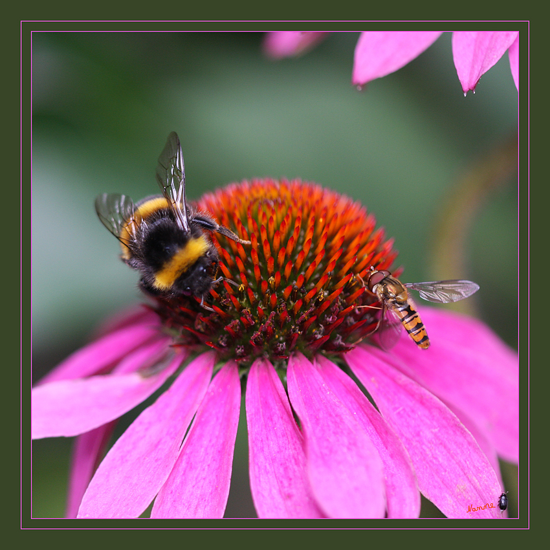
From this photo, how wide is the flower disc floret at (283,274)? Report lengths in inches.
1.3 in
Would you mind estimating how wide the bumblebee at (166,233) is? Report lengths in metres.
Around 0.013 m, I'd say.
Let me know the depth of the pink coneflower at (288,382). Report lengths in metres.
I'd estimate 0.106 m.
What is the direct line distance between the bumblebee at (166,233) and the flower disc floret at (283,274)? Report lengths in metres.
About 0.017 m.
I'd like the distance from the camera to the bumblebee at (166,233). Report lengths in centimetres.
It's 10.9 cm away.
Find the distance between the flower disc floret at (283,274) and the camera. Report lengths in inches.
4.4 in, roughly.
